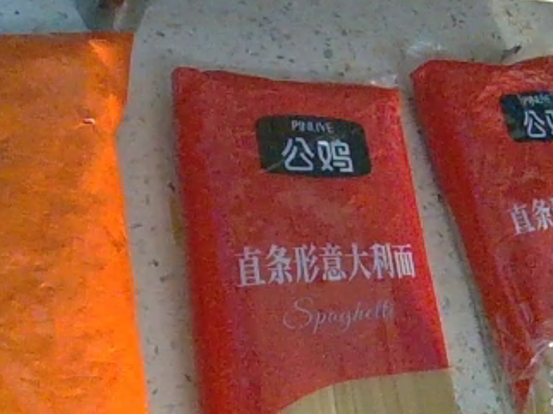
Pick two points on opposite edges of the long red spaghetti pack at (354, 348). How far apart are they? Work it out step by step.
Real size ≈ 7.9 cm
Edge pixels: (198, 362), (442, 341)
Size in the image = √((442 − 198)² + (362 − 341)²) = 245 px
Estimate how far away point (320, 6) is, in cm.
27.6
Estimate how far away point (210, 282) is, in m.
0.20
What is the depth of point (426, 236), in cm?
26.1
